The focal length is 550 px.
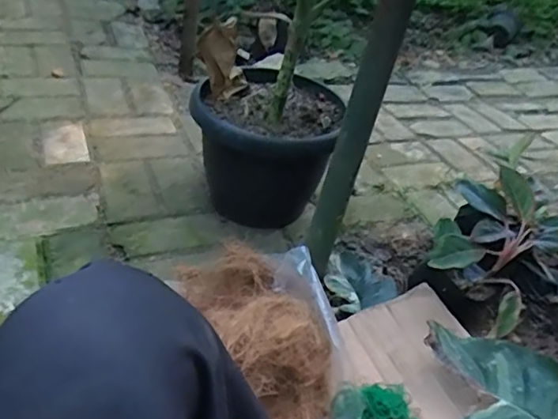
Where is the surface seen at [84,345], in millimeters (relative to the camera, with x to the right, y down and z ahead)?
(-78, 54, 222)

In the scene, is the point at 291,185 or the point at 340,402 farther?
the point at 291,185

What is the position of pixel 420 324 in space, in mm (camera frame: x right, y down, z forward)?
(213, 173, 836)

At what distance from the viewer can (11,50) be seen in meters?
1.442

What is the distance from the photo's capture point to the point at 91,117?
1312 millimetres

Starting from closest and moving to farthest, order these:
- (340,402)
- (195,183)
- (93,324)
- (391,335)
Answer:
(93,324)
(340,402)
(391,335)
(195,183)

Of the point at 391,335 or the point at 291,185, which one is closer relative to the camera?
the point at 391,335

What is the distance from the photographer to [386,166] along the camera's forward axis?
1355 millimetres

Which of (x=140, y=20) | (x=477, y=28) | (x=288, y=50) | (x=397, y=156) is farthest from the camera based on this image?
(x=477, y=28)

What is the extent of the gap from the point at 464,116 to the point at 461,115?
0.010 metres

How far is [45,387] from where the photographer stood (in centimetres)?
21.4

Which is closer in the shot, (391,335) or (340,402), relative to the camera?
(340,402)

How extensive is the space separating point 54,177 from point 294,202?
18.42 inches

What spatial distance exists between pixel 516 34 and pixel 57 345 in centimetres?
268.8

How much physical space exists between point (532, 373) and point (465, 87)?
142.7cm

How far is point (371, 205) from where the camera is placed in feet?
3.953

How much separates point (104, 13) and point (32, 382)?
6.335ft

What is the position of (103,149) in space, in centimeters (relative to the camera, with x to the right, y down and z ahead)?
(-37.8, -13.1, 119.7)

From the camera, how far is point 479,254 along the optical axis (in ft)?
2.551

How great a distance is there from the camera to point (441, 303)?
0.856 m

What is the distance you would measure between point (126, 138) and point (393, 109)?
0.840 meters

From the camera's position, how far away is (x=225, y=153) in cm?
94.7

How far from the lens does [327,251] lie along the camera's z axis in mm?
924
